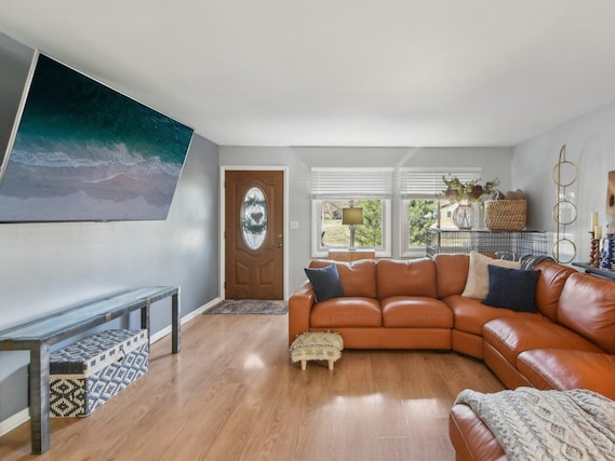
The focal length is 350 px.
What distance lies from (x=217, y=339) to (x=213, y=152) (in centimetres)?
282

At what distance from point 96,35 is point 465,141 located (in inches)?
178

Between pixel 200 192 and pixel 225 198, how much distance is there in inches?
27.2

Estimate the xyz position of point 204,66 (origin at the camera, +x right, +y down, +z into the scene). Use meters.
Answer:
(-0.75, -1.20, 2.59)

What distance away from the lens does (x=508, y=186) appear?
5.29m

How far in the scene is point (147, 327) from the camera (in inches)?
129

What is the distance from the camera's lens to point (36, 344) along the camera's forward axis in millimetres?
1978

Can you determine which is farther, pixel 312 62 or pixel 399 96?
pixel 399 96

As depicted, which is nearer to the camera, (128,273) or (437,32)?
(437,32)

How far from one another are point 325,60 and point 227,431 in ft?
8.29

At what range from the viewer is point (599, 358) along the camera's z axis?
206 cm

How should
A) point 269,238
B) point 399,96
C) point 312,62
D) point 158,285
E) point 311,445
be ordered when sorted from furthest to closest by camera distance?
point 269,238, point 158,285, point 399,96, point 312,62, point 311,445

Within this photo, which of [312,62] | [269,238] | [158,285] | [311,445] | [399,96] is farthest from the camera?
[269,238]

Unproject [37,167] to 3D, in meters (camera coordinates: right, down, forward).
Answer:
(-1.57, -0.37, 2.10)

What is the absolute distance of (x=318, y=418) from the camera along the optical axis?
229 centimetres

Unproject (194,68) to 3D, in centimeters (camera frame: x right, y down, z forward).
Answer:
(-84, -121, 263)

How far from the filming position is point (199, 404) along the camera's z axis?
252cm

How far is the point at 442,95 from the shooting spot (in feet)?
10.1

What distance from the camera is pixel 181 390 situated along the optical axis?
2.72 metres

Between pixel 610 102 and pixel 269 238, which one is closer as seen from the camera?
pixel 610 102

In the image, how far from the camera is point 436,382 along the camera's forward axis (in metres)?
2.74

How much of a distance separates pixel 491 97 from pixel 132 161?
3.17 metres

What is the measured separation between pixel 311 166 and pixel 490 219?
2667 mm
